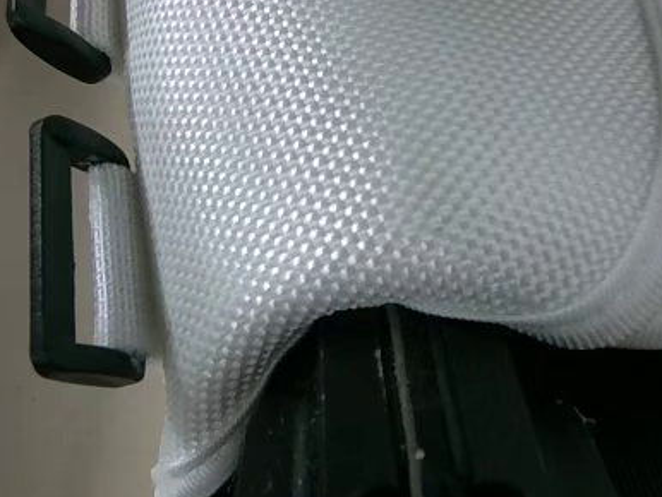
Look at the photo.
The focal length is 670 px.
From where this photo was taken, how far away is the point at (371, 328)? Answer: ~6.3 cm
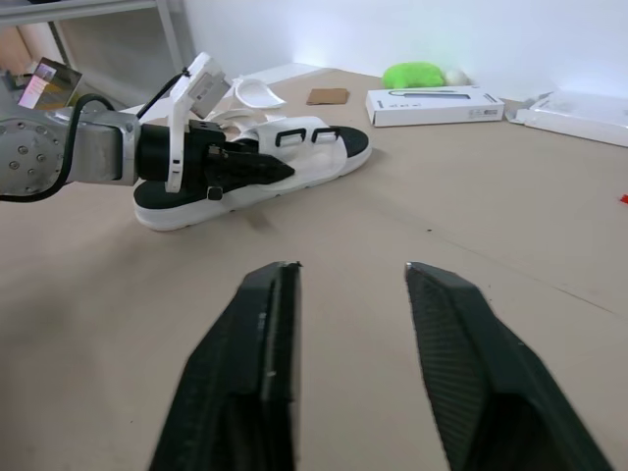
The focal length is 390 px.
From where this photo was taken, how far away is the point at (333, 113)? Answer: ~61.1 cm
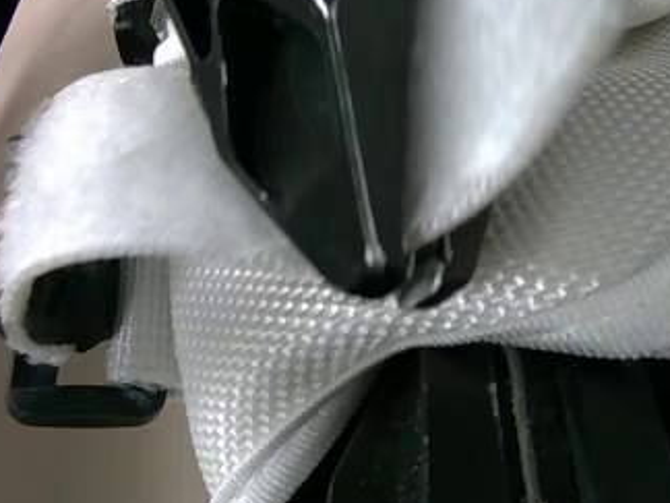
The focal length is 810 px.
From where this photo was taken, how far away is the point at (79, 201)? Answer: ~7.0 cm
